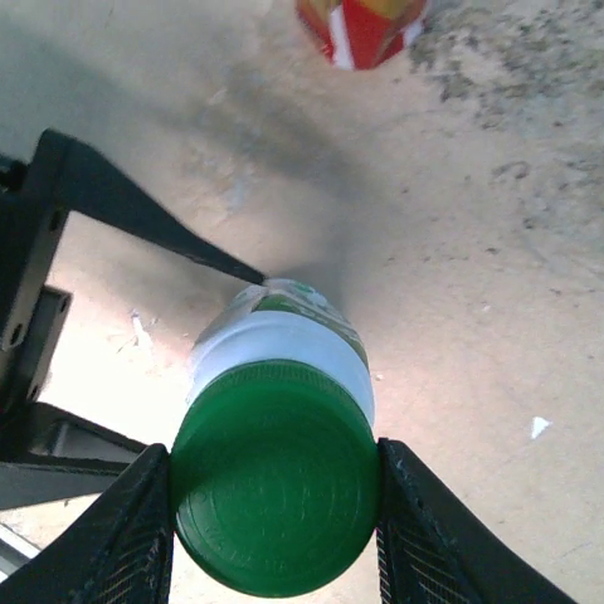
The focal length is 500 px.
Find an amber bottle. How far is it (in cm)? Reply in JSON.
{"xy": [360, 28], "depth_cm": 24.1}
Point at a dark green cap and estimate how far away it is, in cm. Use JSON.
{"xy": [276, 483], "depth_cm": 8.8}
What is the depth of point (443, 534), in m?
0.060
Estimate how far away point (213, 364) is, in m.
0.114
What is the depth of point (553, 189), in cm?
28.6
